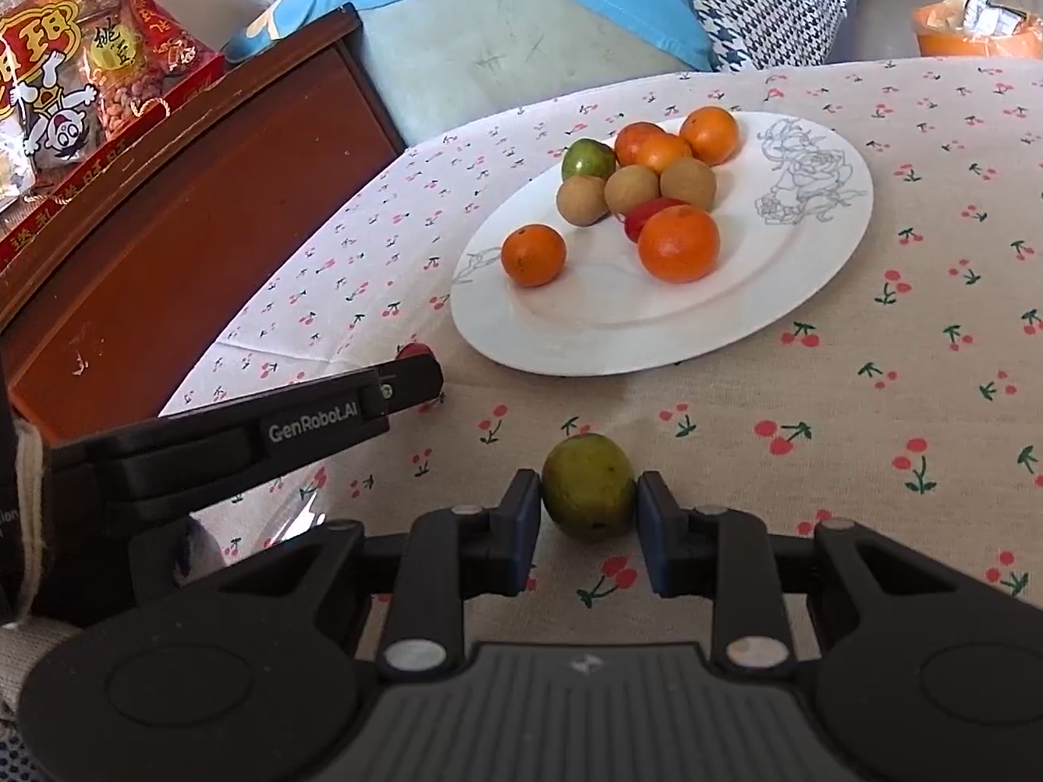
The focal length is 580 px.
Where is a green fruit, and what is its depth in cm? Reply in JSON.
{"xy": [589, 484], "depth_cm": 13.6}
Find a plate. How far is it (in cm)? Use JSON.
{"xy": [593, 330], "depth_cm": 22.5}
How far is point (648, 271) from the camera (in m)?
0.234
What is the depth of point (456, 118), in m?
0.528
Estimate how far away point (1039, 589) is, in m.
0.103
